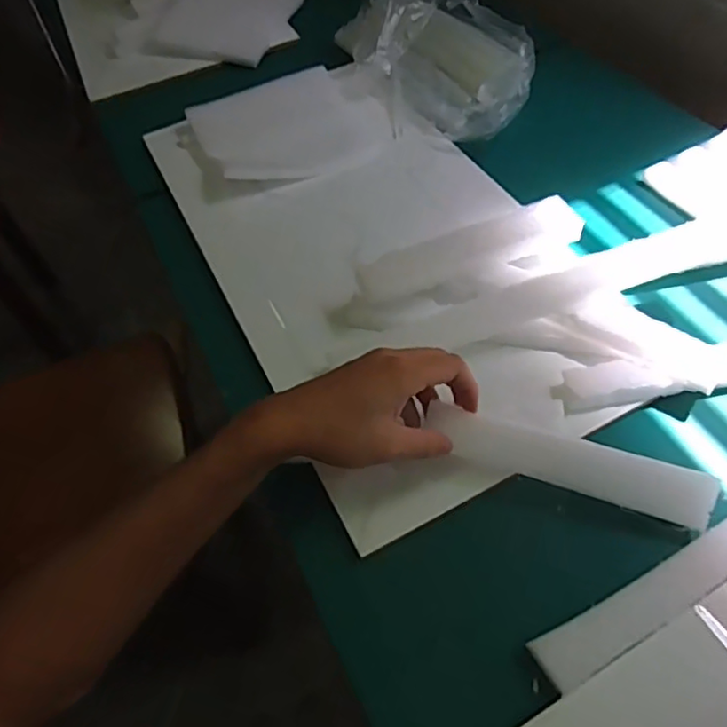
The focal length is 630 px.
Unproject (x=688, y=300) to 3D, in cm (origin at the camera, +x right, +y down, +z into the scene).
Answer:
(28.3, -5.5, 53.6)

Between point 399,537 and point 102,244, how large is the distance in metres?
1.668

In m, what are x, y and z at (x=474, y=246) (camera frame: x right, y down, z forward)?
(0.094, -0.099, 0.527)

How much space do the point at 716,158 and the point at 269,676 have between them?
3.431 ft

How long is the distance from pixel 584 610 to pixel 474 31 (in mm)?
625

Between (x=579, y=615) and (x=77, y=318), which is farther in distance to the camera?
(x=77, y=318)

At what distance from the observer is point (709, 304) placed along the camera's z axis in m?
0.529

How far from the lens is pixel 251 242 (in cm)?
62.8

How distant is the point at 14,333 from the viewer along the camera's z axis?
171.1 centimetres

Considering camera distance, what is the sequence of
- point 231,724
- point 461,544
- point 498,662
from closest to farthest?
point 498,662 < point 461,544 < point 231,724

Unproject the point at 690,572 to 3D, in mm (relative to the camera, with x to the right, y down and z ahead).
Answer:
(204, 129, 387)

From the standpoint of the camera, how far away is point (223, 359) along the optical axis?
546 millimetres

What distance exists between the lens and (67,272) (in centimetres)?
175.8

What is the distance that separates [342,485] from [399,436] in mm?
82

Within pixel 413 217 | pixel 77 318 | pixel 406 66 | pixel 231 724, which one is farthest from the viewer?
pixel 77 318

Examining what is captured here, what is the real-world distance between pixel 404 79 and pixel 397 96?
0.068 feet

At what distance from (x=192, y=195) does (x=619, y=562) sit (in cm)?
54.2

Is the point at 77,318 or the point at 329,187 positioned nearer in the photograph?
the point at 329,187

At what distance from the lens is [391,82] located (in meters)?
0.755

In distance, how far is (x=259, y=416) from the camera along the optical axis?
1.229 feet

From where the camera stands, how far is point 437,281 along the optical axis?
528mm

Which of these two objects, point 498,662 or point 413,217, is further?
point 413,217

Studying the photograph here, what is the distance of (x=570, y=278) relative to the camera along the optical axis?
480mm
